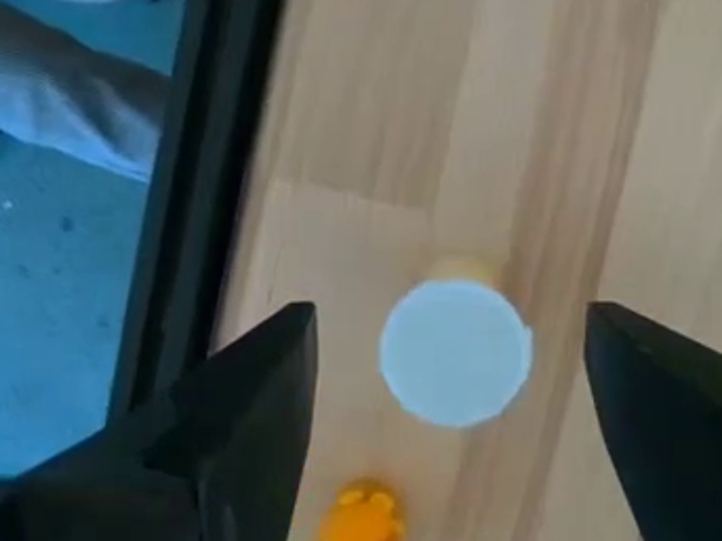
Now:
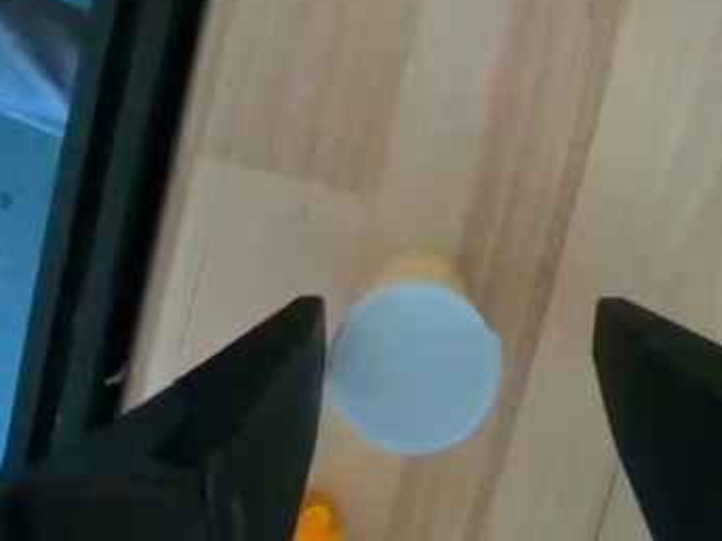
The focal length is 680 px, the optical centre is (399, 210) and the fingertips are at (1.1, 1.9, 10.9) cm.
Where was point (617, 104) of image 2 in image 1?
[653, 120]
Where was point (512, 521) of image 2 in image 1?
[563, 508]
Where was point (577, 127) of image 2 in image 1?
[616, 141]
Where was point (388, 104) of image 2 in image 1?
[442, 126]
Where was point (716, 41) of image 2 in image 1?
out of view
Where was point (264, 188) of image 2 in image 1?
[330, 204]
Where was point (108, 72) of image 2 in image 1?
[193, 101]
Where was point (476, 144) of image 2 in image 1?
[523, 159]
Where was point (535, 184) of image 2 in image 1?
[578, 194]
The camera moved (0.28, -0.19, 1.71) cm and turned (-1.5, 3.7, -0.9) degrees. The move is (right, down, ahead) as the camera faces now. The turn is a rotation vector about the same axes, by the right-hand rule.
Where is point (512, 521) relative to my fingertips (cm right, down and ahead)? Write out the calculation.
In image 1: (563, 508)
Lens distortion: small
With the camera's turn undone = (563, 508) rotated by (1.5, -3.7, 0.9) degrees = (511, 485)
Shift in y = 485 - 521 = -36 px
Pixels from centre = 485 - 210 = 275 px
Depth = (focal length × move down - pixels from centre × move ahead) / shift = (680 × (-0.19) - 275 × 1.71) / (-36) = (-129.2 - 470.25) / (-36) = -599.45 / (-36) = 16.7 cm
Right of the camera = (x - centre x) × depth / focal length = (512 - 399) × 16.7 / 680 = 2.8 cm
Down from the camera = (y - centre y) × depth / focal length = (521 - 210) × 16.7 / 680 = 7.6 cm
Offset = (right, down, depth) - fingertips = (2.8, 7.6, 16.7) - (1.1, 1.9, 10.9) = (1.7, 5.7, 5.8) cm
If I closed now, would that point be between the fingertips? no
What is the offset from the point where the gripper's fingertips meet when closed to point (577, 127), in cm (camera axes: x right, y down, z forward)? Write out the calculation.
In image 1: (616, 141)
Lens distortion: small
With the camera's turn undone = (616, 141) rotated by (1.5, -3.7, 0.9) degrees = (570, 127)
Shift in x = 570 - 577 = -7 px, too small to triangulate
Depth by eye ≈ 16.2 cm
Right of the camera = (x - centre x) × depth / focal length = (577 - 399) × 16.2 / 680 = 4.2 cm
Down from the camera = (y - centre y) × depth / focal length = (127 - 210) × 16.2 / 680 = -2.0 cm
Offset = (right, down, depth) - fingertips = (4.2, -2.0, 16.2) - (1.1, 1.9, 10.9) = (3.1, -3.9, 5.3) cm
If I closed now, would that point be between the fingertips? no
